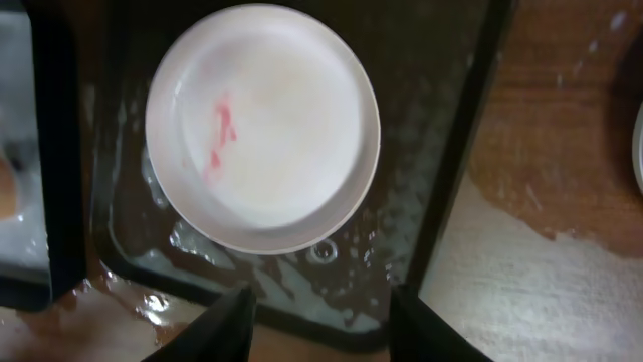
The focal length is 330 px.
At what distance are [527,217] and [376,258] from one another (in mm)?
119

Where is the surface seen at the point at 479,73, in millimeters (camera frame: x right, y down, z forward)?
(117, -77, 235)

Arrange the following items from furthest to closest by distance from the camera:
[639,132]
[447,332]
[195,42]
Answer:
1. [195,42]
2. [639,132]
3. [447,332]

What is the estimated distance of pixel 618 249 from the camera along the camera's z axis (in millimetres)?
237

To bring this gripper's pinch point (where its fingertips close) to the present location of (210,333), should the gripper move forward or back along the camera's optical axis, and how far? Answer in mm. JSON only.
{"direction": "back", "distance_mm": 31}

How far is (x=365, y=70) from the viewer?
0.249m

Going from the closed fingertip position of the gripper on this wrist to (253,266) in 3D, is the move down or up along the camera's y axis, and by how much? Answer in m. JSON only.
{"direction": "down", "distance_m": 0.043}

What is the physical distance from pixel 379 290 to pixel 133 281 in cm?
23.6

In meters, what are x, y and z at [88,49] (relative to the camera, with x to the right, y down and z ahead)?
(-0.204, -0.115, 0.287)

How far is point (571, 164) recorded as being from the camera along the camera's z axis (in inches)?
9.21

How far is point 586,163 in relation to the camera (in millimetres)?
232

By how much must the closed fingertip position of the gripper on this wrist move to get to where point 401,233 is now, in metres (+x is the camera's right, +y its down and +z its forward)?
(0.067, 0.009, 0.168)

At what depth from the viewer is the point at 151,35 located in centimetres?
27.5

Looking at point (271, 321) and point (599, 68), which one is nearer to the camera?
point (599, 68)

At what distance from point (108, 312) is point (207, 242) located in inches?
5.51

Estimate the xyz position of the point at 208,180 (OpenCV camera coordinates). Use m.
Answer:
(-0.097, 0.001, 0.286)

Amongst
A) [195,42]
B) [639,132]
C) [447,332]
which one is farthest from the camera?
[195,42]

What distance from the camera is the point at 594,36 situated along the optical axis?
0.220 metres

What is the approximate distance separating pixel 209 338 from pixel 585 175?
27.6cm

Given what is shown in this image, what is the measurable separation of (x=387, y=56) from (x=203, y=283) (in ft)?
0.832

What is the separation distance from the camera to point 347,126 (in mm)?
258

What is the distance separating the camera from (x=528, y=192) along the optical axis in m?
0.242

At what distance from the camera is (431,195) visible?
25.5 cm

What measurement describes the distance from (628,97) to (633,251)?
111mm

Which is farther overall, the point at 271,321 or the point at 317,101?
the point at 271,321

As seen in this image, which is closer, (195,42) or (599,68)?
(599,68)

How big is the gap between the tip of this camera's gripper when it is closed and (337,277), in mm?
191
